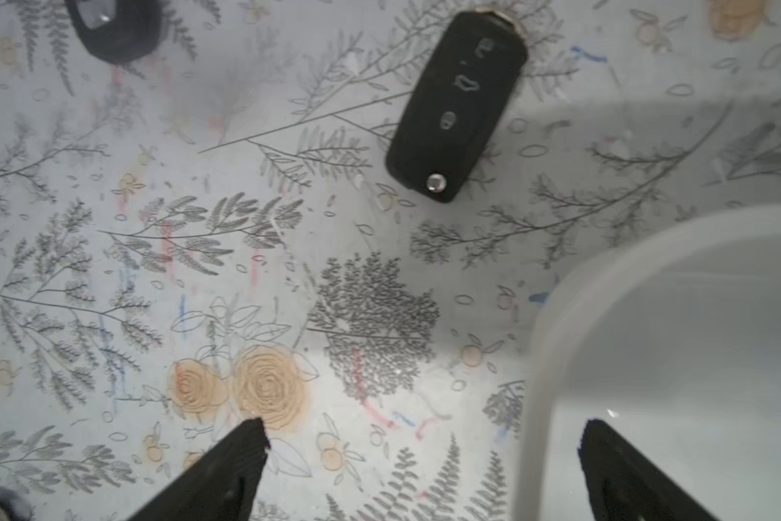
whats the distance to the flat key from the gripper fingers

104 mm

